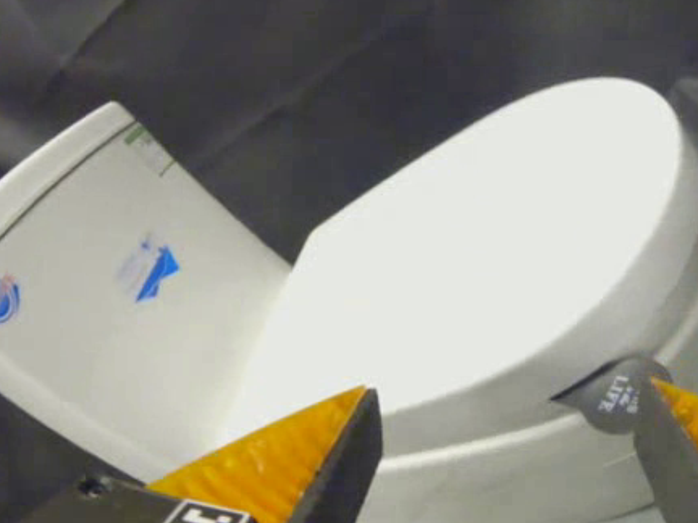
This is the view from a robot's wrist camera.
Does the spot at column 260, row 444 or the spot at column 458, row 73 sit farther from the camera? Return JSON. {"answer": "spot at column 458, row 73"}
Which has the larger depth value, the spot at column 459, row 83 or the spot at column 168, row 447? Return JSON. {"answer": "spot at column 459, row 83"}
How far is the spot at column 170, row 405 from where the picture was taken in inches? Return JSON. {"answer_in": 18.2}
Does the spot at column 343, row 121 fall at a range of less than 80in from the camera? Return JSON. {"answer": true}
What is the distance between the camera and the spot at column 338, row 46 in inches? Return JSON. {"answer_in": 36.5}
